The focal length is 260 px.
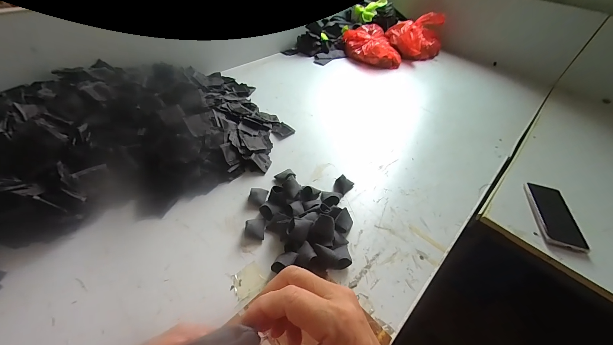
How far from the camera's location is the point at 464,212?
21.46 inches

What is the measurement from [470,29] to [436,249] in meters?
1.010

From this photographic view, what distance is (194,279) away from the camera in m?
0.416

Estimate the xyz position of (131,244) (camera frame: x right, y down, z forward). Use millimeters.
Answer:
(-304, 125, 449)

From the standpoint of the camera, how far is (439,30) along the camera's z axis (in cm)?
116.3

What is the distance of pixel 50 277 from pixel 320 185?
47.9cm

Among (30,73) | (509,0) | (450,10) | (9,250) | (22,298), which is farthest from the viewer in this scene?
(450,10)

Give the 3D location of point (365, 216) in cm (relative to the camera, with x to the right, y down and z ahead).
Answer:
(11.9, 8.9, 52.6)

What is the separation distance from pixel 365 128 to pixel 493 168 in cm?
33.1

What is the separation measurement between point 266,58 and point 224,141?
0.567 m

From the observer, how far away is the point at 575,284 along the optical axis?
0.492 meters

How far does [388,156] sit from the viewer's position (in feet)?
2.117

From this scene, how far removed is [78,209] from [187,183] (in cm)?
18.0

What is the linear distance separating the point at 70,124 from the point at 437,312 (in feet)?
3.731

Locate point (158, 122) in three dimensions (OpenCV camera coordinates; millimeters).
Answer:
(-306, -102, 534)

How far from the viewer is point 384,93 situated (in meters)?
0.898

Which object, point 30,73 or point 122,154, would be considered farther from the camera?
point 30,73

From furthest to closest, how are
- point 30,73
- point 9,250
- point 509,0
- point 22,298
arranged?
1. point 509,0
2. point 30,73
3. point 9,250
4. point 22,298

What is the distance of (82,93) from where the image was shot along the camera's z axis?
54.6 cm

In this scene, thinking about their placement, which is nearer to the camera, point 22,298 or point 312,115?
point 22,298

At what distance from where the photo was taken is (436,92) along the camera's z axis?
91.0 centimetres

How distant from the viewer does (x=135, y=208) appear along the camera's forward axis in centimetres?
49.7

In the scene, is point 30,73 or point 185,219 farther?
point 30,73
